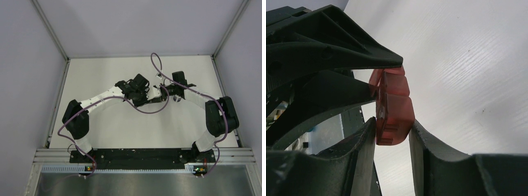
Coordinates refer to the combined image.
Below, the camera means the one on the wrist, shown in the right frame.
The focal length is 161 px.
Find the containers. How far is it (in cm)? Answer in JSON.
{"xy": [397, 101], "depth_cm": 12.0}
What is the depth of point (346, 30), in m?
0.14
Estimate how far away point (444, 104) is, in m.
0.25
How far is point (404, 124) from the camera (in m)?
0.12
